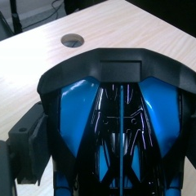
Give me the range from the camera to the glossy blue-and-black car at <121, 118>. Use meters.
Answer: about 0.072 m
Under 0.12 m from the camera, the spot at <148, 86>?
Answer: yes
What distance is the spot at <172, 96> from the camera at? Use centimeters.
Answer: about 7.1 cm
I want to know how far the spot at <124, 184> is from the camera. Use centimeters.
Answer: about 7.4 cm
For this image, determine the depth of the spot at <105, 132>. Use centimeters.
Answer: about 7.3 cm
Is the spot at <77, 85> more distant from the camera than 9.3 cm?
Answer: no
